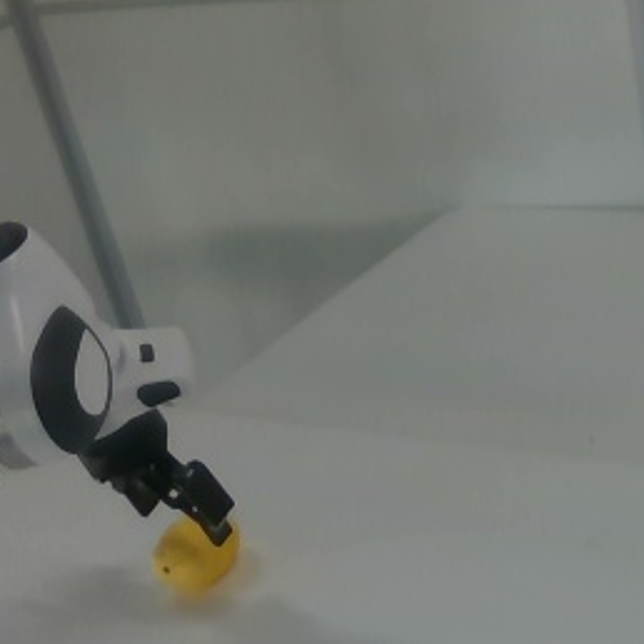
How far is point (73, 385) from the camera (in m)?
1.09
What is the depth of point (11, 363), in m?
1.07
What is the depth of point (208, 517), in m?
1.30
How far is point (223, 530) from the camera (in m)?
1.35
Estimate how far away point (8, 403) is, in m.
1.07
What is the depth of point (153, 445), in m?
1.27
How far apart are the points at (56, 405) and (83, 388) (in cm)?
3.1
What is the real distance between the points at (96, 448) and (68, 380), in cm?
16.1
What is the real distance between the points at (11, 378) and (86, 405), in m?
0.06
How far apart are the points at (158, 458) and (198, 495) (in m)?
0.04
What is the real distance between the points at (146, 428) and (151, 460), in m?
0.03
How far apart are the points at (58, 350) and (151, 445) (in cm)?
18.5
